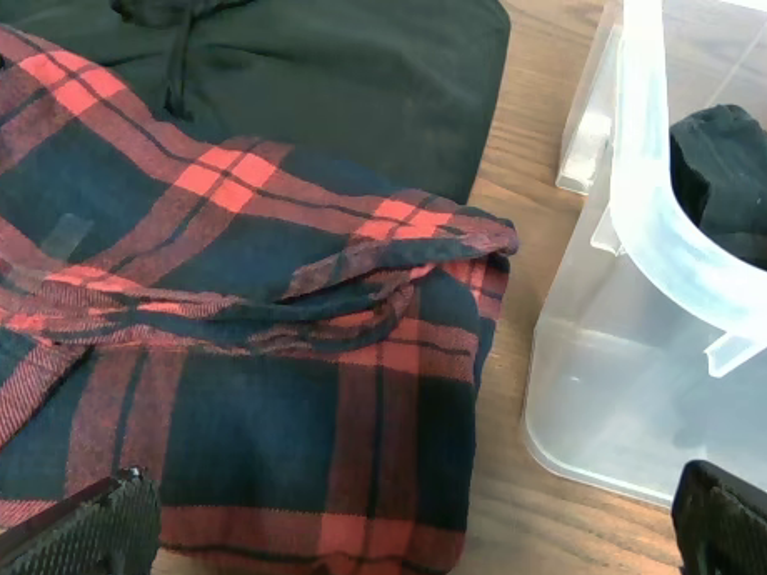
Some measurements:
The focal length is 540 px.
Advance the TCP 0.06 meters along its approach direction: would it remain short of the red plaid shirt located at (202, 300)?
Answer: yes
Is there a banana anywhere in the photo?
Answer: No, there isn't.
Determine the left-right offset of the red plaid shirt located at (202, 300) from the fingertips. Use m.
Answer: left by 0.069 meters
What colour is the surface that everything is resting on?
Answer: The surface is brown.
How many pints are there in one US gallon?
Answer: There are 8 pints in one US gallon.
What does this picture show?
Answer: A piece of plaid fabric and a dark cloth item lie on a wood-grain surface beside a clear plastic bin with something dark inside, with gripper fingers at the bottom corners.
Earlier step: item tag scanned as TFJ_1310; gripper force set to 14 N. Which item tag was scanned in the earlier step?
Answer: TFJ_1310
